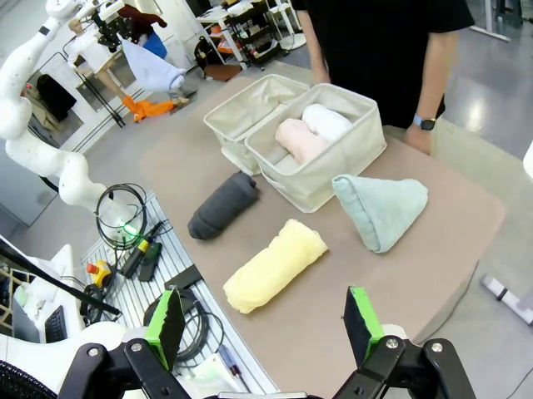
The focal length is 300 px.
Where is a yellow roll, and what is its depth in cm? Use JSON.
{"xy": [298, 245], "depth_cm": 59.1}
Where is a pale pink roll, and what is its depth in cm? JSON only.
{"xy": [295, 135], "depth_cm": 75.0}
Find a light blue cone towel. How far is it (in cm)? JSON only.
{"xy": [381, 207], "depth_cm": 50.2}
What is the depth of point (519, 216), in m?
1.196
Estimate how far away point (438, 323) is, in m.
1.133
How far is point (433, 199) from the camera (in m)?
0.589
